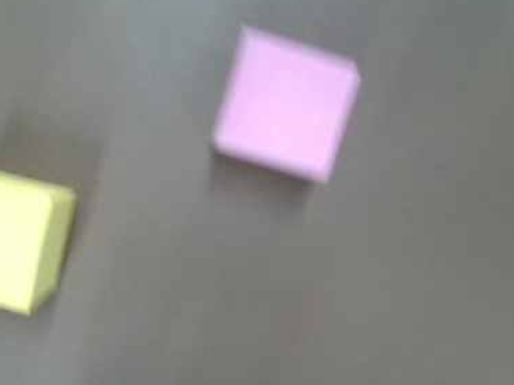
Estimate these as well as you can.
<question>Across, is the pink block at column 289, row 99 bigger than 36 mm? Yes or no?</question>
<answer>yes</answer>
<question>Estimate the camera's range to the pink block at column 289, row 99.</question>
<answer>around 10.8 in</answer>
